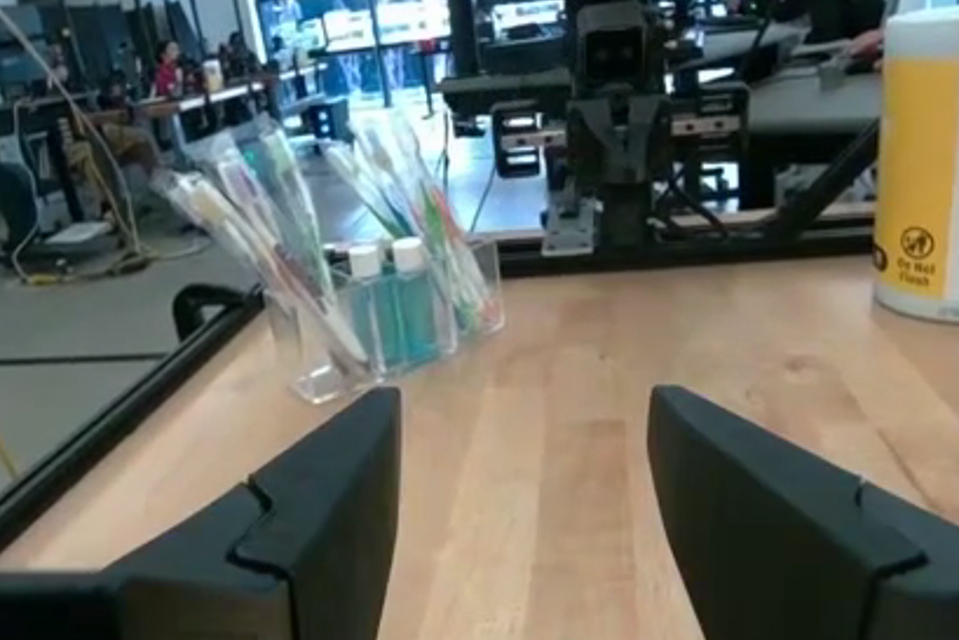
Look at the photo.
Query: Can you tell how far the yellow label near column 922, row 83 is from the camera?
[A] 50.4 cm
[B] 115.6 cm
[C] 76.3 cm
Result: [A] 50.4 cm
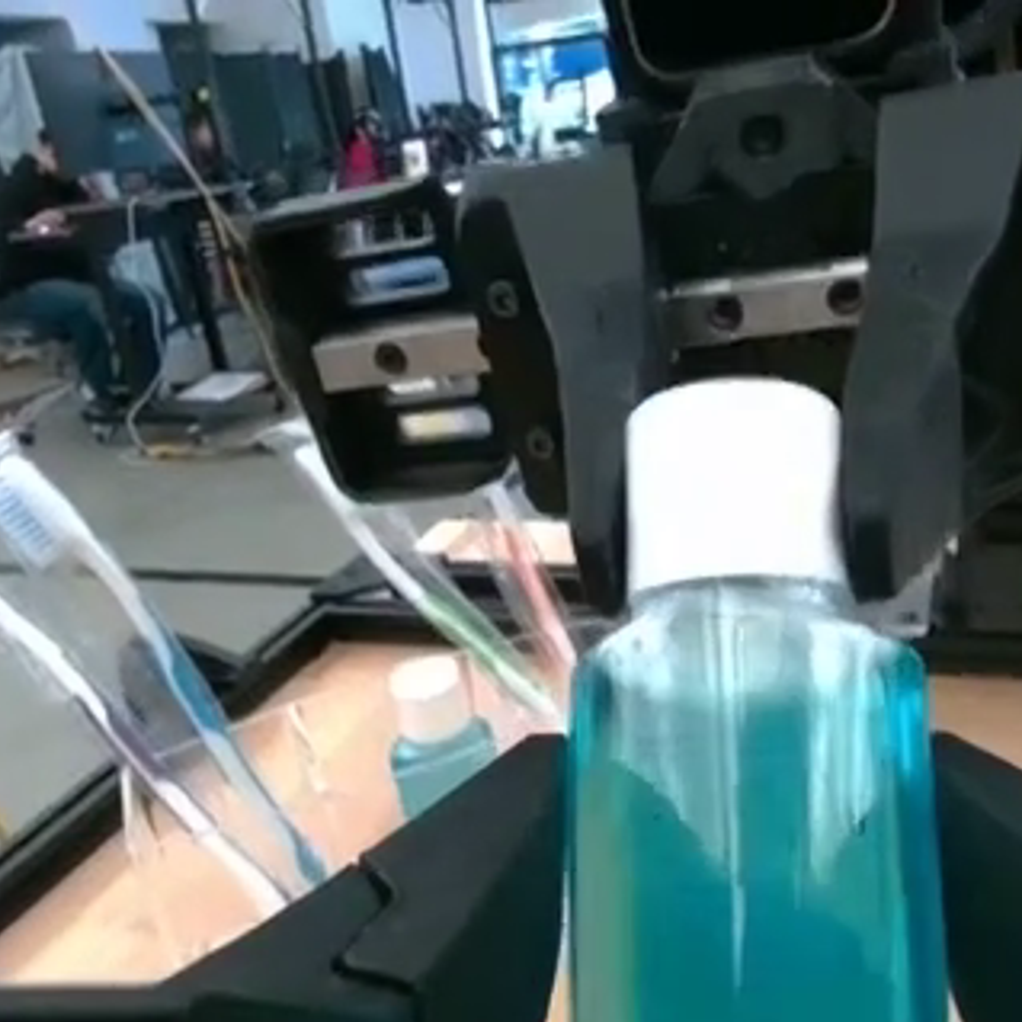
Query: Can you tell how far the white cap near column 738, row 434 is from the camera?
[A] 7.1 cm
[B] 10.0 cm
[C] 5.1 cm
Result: [B] 10.0 cm
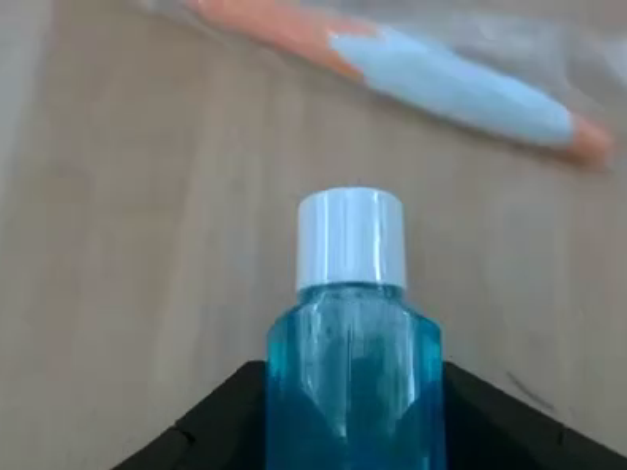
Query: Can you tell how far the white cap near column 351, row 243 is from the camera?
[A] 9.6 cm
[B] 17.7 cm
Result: [A] 9.6 cm
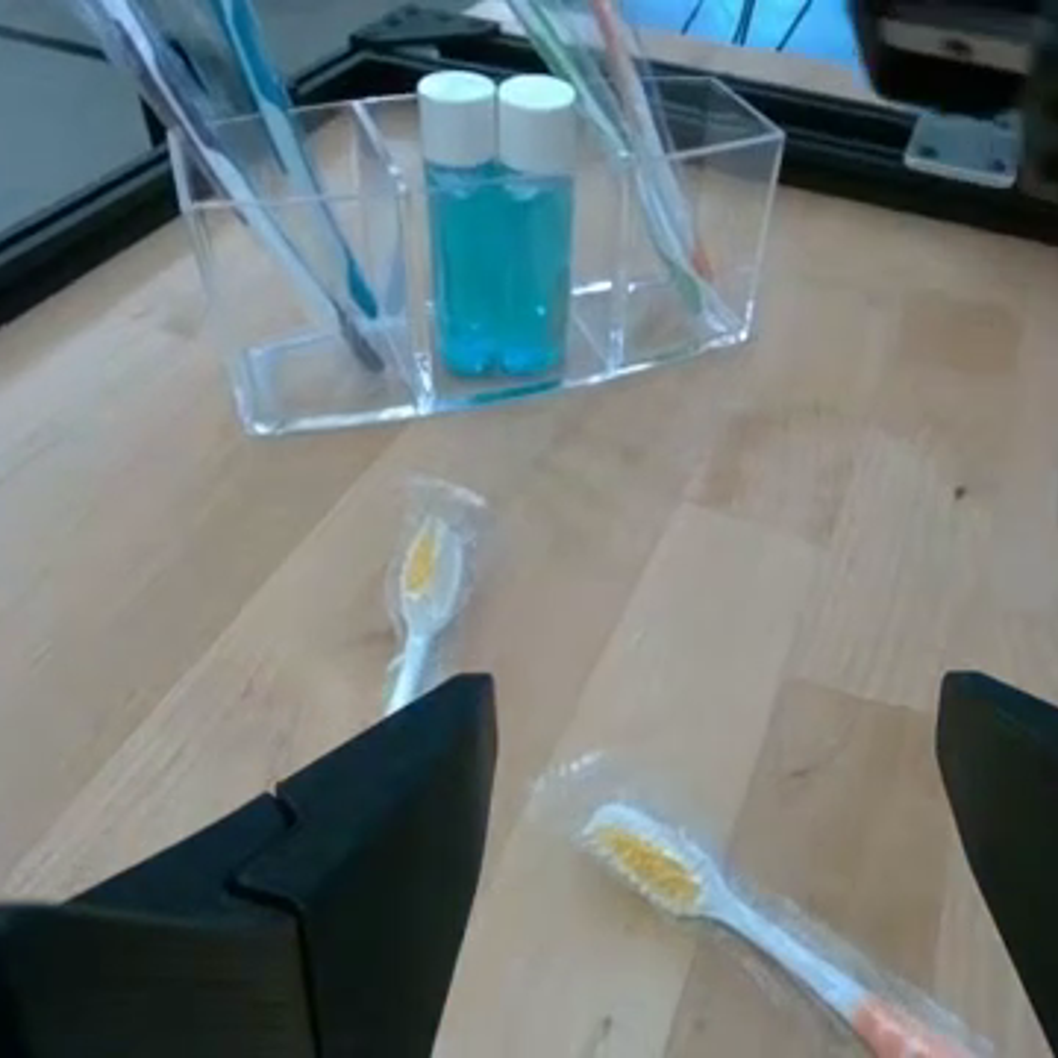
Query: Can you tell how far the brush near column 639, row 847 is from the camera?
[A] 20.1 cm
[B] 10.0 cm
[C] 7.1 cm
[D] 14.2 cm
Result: [A] 20.1 cm
